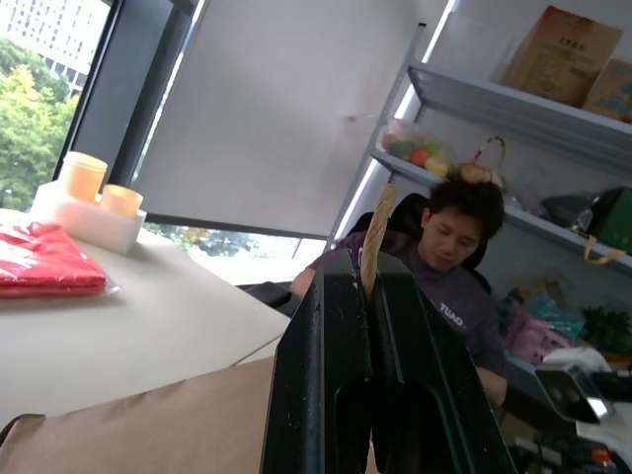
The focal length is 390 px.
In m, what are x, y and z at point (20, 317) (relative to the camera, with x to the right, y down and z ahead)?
(-0.286, 0.078, 0.368)

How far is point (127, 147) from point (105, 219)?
388 mm

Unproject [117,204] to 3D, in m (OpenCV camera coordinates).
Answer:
(-0.317, -0.051, 0.613)

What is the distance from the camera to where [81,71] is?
943 mm

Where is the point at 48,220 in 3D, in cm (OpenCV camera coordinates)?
(-39.2, -2.4, 56.1)

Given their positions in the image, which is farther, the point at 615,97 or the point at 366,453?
the point at 615,97

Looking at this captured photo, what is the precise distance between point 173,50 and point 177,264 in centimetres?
52.8

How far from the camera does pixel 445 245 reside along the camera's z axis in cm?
109.2

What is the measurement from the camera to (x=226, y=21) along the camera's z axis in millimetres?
958

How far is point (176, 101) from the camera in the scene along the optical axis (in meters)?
0.935

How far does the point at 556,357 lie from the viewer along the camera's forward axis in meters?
0.263

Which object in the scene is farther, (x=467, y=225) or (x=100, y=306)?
(x=467, y=225)

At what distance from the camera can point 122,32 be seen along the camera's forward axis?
2.960ft

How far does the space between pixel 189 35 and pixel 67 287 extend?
2.302 feet

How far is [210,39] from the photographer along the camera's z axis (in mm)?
942

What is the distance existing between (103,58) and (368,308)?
1.084 meters

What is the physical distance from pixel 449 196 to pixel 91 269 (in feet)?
2.952

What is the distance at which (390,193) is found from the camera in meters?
0.085

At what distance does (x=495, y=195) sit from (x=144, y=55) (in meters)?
0.947

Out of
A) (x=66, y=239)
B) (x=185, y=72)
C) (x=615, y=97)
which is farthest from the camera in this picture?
(x=615, y=97)

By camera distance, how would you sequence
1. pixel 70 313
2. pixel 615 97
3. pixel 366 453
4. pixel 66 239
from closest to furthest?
pixel 366 453, pixel 70 313, pixel 66 239, pixel 615 97

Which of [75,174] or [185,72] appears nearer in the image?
[75,174]

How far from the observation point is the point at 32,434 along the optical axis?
246 mm
